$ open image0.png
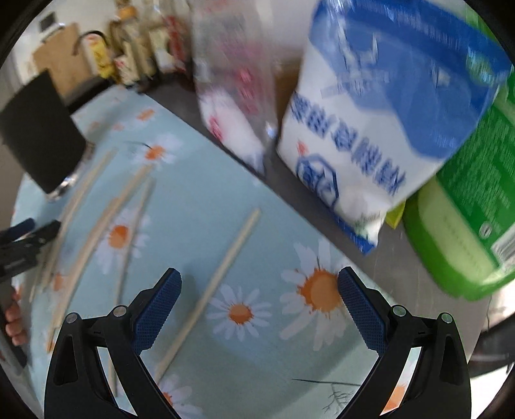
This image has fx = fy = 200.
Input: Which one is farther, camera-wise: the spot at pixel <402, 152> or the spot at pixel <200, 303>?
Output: The spot at pixel <200, 303>.
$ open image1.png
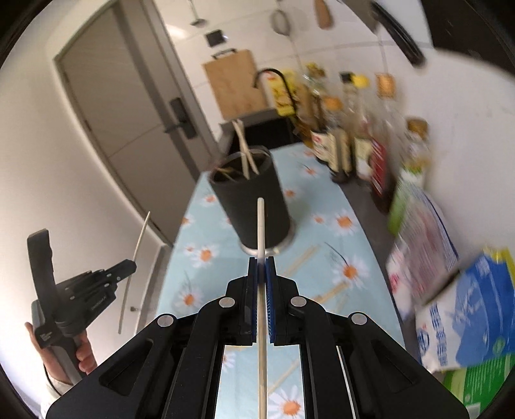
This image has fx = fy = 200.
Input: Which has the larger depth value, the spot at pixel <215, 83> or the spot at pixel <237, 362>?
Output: The spot at pixel <215, 83>.
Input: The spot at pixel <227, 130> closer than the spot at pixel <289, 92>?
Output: Nope.
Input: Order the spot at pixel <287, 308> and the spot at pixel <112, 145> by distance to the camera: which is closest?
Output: The spot at pixel <287, 308>.
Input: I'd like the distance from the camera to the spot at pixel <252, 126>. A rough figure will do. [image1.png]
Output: 39 in.
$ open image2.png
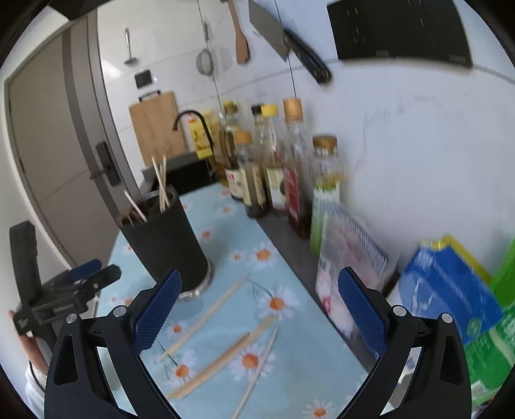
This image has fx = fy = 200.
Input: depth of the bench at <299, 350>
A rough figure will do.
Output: 8 in.
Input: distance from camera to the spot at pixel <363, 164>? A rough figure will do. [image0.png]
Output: 4 in.
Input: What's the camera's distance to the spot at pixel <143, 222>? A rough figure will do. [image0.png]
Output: 6 in.
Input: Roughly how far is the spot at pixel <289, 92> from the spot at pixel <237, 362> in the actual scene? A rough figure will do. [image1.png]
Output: 38 in.
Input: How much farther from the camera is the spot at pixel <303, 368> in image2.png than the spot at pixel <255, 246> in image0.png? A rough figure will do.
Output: 2 in.
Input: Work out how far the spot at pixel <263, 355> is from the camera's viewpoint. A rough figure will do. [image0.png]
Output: 4 in.
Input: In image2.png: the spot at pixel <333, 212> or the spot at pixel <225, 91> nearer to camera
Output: The spot at pixel <333, 212>.
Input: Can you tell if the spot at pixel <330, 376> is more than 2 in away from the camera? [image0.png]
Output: Yep.
